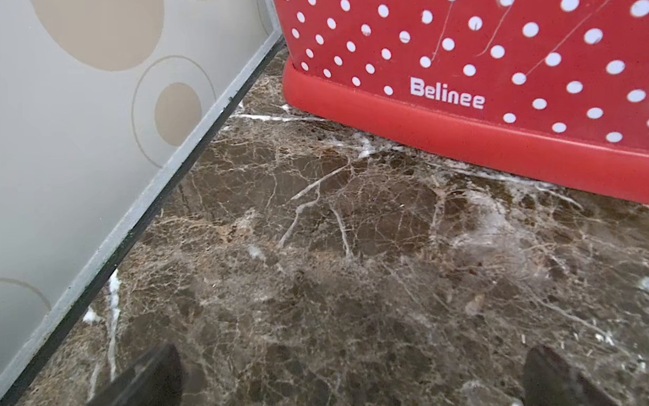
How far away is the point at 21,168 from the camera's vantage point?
0.800 ft

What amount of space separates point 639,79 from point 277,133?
0.740 ft

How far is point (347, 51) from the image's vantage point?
212 mm

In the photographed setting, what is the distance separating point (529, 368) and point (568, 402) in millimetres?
17

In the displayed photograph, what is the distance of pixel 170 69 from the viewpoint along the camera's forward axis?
326 mm

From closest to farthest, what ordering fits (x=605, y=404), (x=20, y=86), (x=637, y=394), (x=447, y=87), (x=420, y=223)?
(x=605, y=404), (x=637, y=394), (x=447, y=87), (x=420, y=223), (x=20, y=86)

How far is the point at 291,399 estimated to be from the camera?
17.4 cm

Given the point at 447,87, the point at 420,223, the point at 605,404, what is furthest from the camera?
the point at 420,223

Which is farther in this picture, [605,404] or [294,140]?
[294,140]

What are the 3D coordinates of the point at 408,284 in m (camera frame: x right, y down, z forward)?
(0.046, 0.040, 0.192)

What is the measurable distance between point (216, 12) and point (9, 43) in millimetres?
186

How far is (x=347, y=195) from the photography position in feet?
0.768

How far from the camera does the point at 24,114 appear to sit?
0.778ft

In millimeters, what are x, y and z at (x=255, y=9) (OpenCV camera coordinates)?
(-83, -219, 410)

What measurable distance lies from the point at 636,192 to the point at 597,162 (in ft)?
0.083

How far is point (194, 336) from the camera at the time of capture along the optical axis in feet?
0.663

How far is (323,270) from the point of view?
207 millimetres

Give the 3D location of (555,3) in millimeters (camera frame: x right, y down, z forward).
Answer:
(96, -77, 132)

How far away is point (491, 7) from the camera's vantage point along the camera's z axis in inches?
5.76

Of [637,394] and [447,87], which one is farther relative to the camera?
[447,87]

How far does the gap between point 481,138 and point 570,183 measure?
52 mm

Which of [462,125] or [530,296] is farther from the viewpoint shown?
[462,125]

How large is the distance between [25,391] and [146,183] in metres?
0.167
